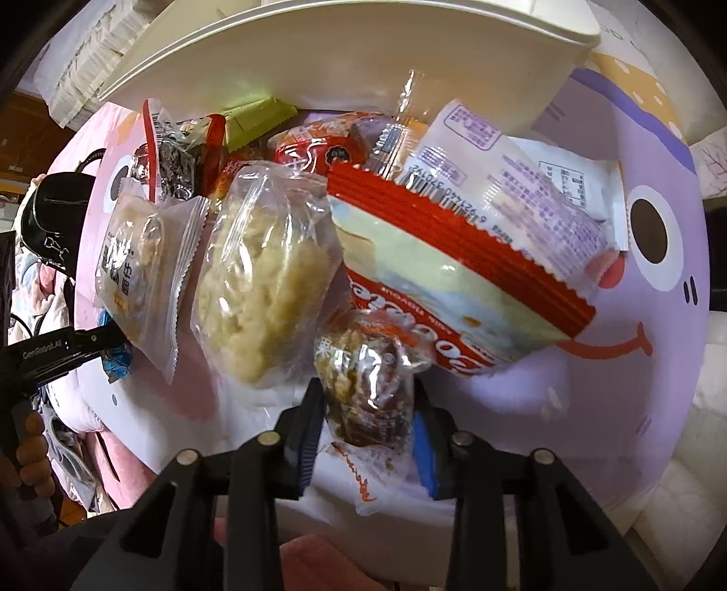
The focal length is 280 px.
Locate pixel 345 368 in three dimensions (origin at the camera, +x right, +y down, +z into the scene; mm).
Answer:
(-7, 20, 102)

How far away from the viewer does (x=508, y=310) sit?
0.058 metres

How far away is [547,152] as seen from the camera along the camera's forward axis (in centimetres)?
9.2

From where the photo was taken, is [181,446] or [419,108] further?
[181,446]

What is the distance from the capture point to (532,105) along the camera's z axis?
0.242ft

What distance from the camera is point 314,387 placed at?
111 millimetres

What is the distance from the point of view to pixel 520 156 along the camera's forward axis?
0.074 metres

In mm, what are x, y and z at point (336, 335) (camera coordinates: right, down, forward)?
(-11, 8, 106)

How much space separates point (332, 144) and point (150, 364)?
0.683 feet

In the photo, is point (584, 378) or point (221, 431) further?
point (221, 431)

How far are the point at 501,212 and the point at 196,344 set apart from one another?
183 mm

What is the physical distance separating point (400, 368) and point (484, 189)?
0.068 metres

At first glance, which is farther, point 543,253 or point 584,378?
point 584,378

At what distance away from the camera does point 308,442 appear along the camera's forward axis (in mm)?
82

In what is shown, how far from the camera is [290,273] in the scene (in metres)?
0.101

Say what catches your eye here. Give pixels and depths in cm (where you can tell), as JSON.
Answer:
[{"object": "lilac cartoon-face sheet", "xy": [636, 363]}, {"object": "green wrapper", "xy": [256, 121], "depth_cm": 11.7}, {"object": "cream bin", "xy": [363, 59]}, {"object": "red-edged cream packet", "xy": [459, 282], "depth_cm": 6.0}]

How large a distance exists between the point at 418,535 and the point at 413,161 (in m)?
0.199

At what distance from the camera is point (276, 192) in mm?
101
